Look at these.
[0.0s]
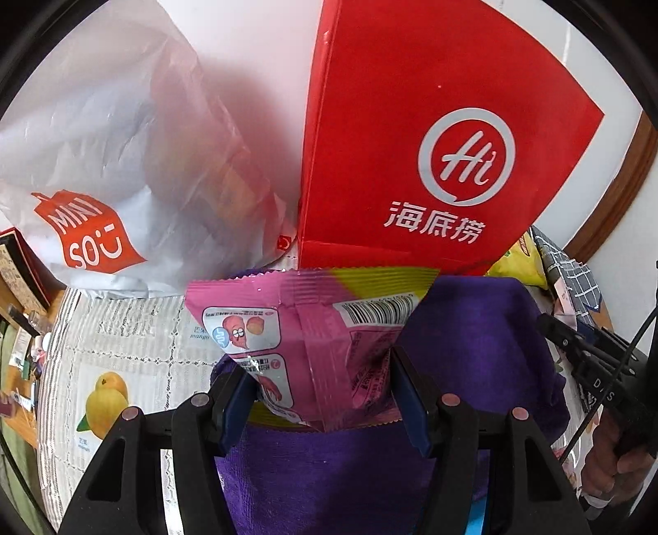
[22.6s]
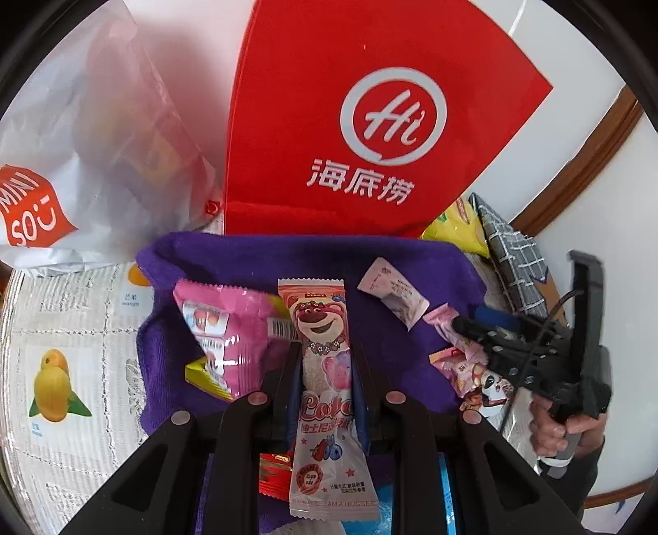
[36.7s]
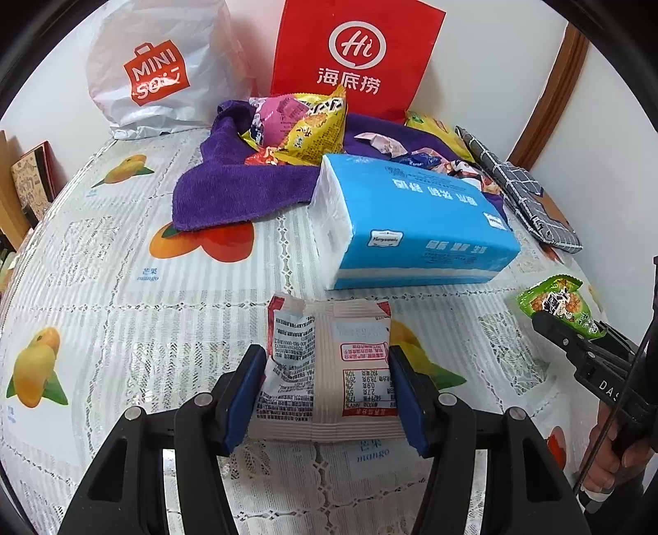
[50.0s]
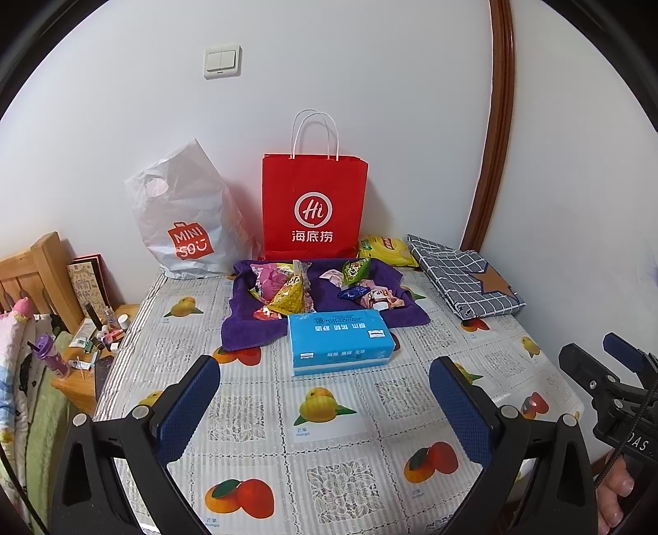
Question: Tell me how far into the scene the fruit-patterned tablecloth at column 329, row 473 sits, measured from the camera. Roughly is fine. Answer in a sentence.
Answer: In camera coordinates, the fruit-patterned tablecloth at column 329, row 473 has a depth of 24 centimeters.

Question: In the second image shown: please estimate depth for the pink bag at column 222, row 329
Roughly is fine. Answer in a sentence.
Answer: The pink bag at column 222, row 329 is at a depth of 13 centimeters.

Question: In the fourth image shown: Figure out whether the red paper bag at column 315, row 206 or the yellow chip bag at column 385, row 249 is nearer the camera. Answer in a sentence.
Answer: Comparing how far the yellow chip bag at column 385, row 249 and the red paper bag at column 315, row 206 are from the camera, the nearer is the red paper bag.

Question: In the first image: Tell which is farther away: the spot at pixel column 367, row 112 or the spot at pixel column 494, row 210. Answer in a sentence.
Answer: When the spot at pixel column 367, row 112 and the spot at pixel column 494, row 210 are compared by camera distance, the farther is the spot at pixel column 494, row 210.

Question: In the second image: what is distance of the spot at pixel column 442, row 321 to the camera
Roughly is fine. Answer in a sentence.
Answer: The estimated depth of the spot at pixel column 442, row 321 from the camera is 24 centimeters.

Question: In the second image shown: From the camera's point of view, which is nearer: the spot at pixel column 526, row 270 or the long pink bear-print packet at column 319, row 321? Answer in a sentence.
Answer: Of the long pink bear-print packet at column 319, row 321 and the spot at pixel column 526, row 270, the one nearer the lens is the long pink bear-print packet at column 319, row 321.

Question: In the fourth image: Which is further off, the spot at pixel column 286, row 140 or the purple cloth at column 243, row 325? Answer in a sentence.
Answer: When the spot at pixel column 286, row 140 and the purple cloth at column 243, row 325 are compared by camera distance, the farther is the spot at pixel column 286, row 140.

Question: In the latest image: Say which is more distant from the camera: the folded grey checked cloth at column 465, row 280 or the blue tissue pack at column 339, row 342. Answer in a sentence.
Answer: Of the pair the folded grey checked cloth at column 465, row 280 and the blue tissue pack at column 339, row 342, the one farther out is the folded grey checked cloth.

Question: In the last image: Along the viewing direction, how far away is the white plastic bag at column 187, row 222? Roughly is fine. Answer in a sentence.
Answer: Seen from the camera, the white plastic bag at column 187, row 222 lies at a depth of 46 centimeters.

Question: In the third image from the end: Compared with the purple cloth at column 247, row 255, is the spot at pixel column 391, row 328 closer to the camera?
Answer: No.

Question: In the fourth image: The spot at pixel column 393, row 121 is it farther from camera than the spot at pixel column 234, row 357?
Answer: Yes.

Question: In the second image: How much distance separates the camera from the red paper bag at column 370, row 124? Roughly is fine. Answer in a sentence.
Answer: From the lens, the red paper bag at column 370, row 124 is about 15 centimeters away.

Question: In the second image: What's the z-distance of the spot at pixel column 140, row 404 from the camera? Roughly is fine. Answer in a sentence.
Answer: Relative to the camera, the spot at pixel column 140, row 404 sits at a depth of 13 centimeters.

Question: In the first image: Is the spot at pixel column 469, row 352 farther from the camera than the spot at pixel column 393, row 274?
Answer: Yes.

